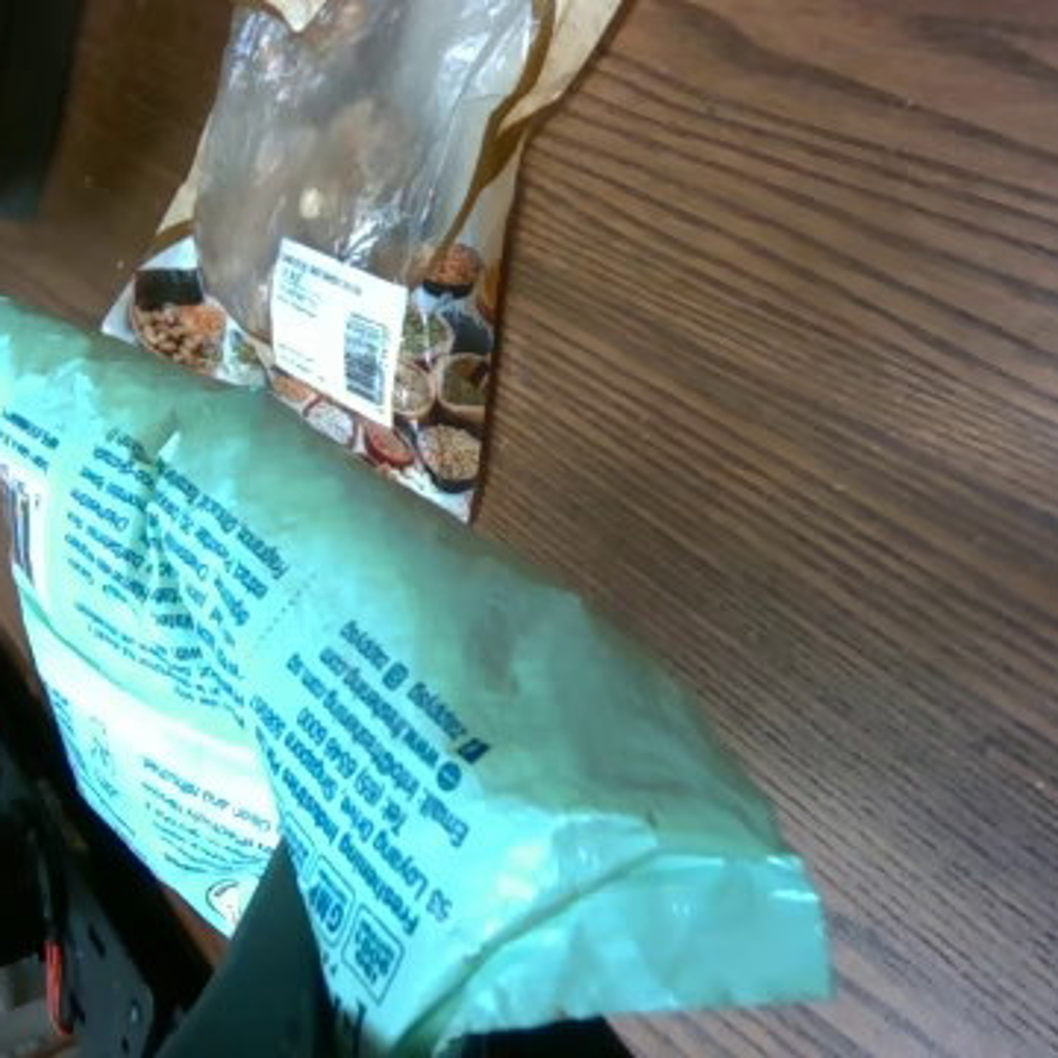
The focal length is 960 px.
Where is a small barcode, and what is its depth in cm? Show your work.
Location: (368, 333)
Opposite edges: (365, 318), (365, 401)
Size in pixels = 401 - 318 = 83 px
True size: about 2.2 cm
Depth = focal length * true size / size in pixels = 960 * 2.2 / 83 = 25.4 cm
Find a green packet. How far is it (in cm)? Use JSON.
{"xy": [336, 686], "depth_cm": 7.9}
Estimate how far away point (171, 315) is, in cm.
32.0
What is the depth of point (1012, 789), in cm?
17.5
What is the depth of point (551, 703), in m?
0.076
